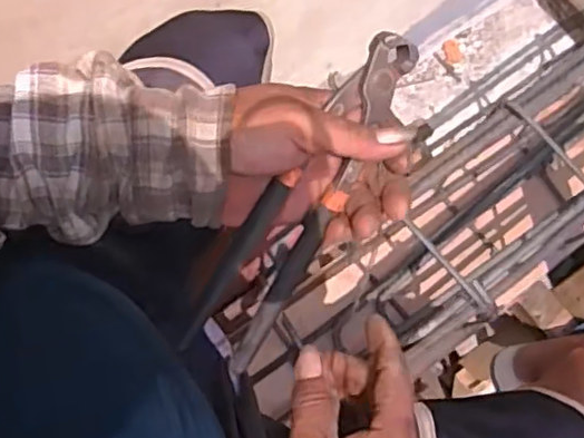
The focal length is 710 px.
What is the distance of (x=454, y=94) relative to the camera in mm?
1167

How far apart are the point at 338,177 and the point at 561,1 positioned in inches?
35.29

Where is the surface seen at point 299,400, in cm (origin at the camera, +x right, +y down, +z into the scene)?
(0.4, 10.0, 39.6)

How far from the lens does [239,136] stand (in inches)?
15.02

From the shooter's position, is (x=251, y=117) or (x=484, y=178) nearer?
(x=251, y=117)

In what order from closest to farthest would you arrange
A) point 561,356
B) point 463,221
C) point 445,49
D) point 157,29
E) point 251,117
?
point 251,117, point 157,29, point 561,356, point 463,221, point 445,49

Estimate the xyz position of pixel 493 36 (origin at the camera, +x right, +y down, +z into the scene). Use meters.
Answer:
(0.340, -0.309, 1.194)

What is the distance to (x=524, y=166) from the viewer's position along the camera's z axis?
3.210 ft

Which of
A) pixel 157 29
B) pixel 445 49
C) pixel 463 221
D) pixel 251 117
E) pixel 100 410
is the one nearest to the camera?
pixel 100 410

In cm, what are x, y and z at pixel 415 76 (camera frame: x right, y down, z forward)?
(20.3, -23.5, 116.9)

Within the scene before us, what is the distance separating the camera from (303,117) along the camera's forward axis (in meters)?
0.384

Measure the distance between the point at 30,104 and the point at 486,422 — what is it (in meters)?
0.382

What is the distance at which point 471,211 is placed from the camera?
99.8cm

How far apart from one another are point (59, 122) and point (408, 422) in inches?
9.76

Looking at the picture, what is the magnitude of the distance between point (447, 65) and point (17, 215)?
0.913m

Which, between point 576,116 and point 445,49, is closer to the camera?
point 576,116

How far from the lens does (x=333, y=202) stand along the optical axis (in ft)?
1.393

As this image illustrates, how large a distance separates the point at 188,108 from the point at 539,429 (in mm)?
342

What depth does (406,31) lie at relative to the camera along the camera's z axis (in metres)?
1.047

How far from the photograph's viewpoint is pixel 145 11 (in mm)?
637

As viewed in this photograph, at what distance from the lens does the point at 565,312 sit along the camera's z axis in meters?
0.986

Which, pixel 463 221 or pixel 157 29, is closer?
pixel 157 29

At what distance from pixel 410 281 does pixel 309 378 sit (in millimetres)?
608
